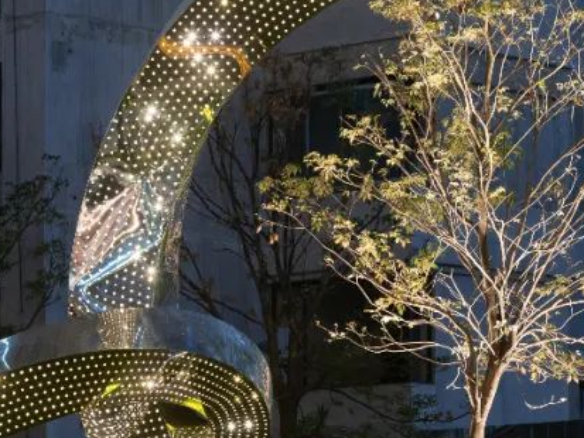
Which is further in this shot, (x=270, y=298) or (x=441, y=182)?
(x=270, y=298)

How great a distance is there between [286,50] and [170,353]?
21423 mm

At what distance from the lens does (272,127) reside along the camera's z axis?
33159 millimetres

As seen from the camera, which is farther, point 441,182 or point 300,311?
point 300,311

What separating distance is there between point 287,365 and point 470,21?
414 inches

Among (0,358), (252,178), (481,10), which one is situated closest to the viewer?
(0,358)

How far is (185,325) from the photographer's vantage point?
1413 cm

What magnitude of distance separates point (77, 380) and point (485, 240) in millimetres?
9382

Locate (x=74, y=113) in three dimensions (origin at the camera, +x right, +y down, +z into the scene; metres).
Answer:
(-3.30, -1.60, 35.96)

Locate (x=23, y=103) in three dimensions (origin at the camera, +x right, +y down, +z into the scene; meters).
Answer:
(-4.06, -1.74, 35.88)

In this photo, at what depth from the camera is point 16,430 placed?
14.4 m

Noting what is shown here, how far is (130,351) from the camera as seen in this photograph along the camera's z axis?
13.9 meters

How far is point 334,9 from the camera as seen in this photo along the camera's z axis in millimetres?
35970

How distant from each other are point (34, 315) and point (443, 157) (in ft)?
43.3

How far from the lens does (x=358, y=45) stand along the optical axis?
114ft

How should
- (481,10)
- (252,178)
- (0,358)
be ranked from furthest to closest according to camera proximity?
1. (252,178)
2. (481,10)
3. (0,358)

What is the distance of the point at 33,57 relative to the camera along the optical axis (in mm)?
35896

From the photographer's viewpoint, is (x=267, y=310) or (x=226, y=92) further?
(x=267, y=310)

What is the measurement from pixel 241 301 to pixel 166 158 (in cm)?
2285

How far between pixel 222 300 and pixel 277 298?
1.88 meters

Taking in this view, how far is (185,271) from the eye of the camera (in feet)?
118

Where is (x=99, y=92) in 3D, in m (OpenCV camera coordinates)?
(-2.96, -1.95, 36.54)

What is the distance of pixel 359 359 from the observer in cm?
3429
